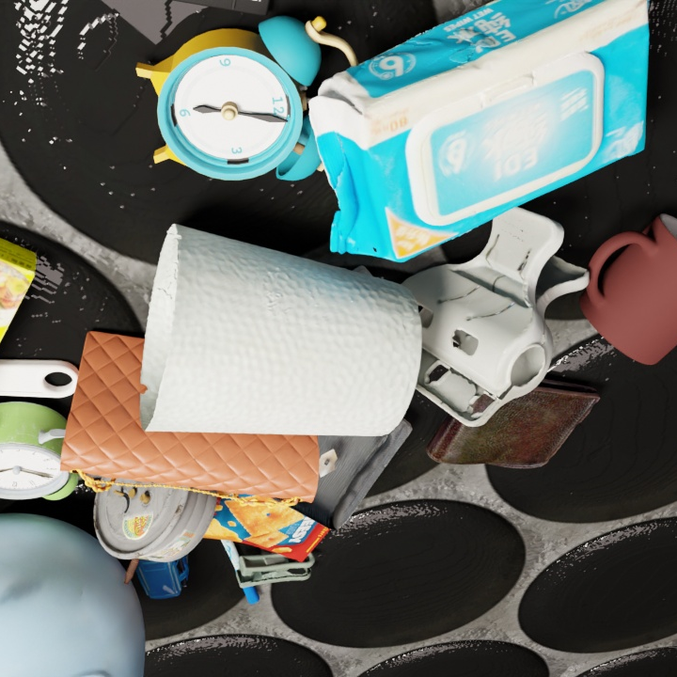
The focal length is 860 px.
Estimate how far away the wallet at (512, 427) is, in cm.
73.3
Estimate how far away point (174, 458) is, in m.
0.59
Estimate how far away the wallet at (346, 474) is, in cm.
70.8
